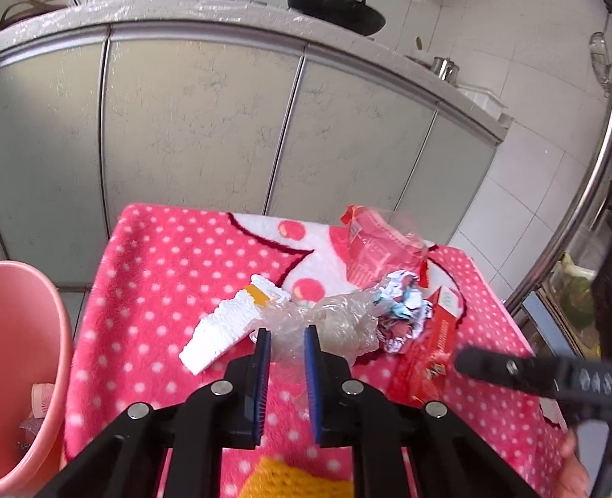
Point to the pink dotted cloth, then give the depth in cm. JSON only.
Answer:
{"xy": [153, 292], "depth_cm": 19.0}

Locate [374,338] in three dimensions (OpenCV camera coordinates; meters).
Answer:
(0.043, 0.055, 0.162)

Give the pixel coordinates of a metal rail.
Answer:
(589, 172)

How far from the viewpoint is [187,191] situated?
1.864 ft

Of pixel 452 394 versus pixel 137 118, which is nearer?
pixel 452 394

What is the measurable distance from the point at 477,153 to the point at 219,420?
101.3cm

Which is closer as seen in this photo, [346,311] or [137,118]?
[346,311]

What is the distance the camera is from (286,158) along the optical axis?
603mm

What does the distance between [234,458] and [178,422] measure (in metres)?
0.095

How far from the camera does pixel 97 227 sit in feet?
1.724

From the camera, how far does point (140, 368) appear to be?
5.59 inches

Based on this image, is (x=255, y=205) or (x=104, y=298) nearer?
(x=104, y=298)

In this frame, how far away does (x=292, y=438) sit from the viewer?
0.463 ft

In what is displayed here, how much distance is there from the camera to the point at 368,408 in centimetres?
6.7

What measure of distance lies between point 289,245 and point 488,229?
899 mm

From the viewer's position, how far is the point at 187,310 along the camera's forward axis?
191 millimetres

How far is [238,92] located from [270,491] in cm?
58.8

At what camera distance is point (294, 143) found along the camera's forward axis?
58.7 cm

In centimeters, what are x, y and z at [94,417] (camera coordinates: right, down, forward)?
(-11.9, 9.4, 9.8)

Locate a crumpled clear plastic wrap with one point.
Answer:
(331, 323)
